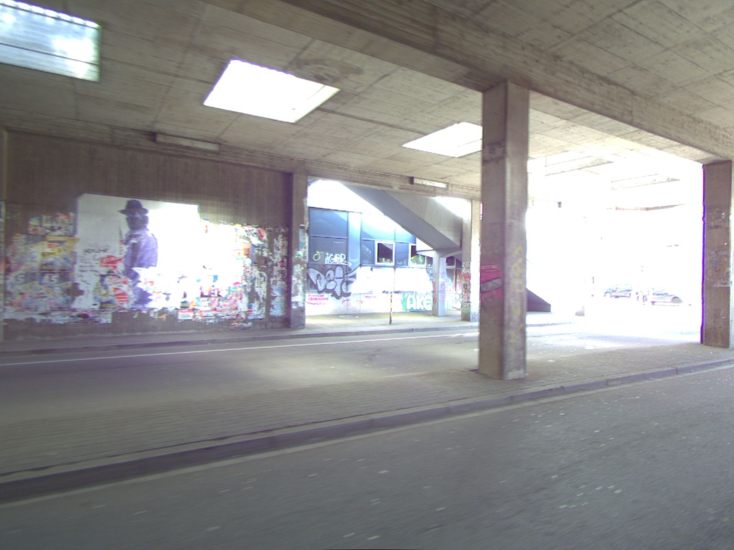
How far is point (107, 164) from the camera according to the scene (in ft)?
36.5

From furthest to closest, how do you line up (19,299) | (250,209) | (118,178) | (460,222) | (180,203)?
(460,222)
(250,209)
(180,203)
(118,178)
(19,299)

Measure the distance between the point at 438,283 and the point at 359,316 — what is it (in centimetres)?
374

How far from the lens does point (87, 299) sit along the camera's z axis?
1092 cm

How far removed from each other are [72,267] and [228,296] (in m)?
3.69

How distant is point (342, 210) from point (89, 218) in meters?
9.43

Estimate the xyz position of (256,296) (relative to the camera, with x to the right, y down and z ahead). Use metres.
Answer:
(-3.17, 0.60, 13.02)

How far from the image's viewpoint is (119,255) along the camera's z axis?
11272 millimetres

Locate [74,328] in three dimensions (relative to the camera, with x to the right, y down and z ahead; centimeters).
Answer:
(-690, 122, 1079)

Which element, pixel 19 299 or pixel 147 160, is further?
pixel 147 160

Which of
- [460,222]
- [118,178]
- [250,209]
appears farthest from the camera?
[460,222]

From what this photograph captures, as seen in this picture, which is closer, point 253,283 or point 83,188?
point 83,188

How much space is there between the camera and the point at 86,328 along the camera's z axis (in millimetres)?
10922

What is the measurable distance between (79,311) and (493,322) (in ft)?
31.8

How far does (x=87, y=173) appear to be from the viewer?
430 inches

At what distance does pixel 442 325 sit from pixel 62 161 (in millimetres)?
11266

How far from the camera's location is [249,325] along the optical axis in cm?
1290

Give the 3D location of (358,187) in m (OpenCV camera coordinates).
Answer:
(-0.30, -3.04, 16.37)

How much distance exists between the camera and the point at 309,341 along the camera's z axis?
11.0 m

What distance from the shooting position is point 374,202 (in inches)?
668

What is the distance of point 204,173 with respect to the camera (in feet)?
40.3

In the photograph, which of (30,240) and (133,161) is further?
(133,161)

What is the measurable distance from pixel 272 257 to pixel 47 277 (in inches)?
211
